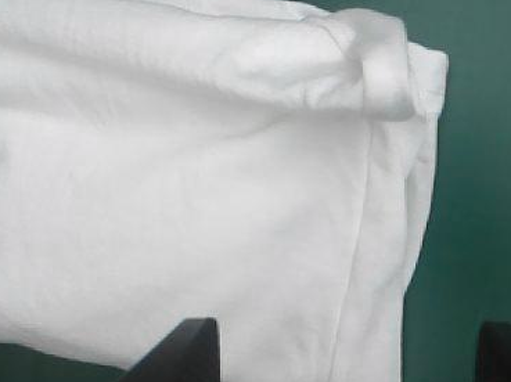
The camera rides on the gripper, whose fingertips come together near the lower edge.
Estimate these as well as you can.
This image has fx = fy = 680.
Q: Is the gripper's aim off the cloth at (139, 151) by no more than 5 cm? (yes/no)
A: no
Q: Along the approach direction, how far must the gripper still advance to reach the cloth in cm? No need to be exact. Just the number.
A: 14
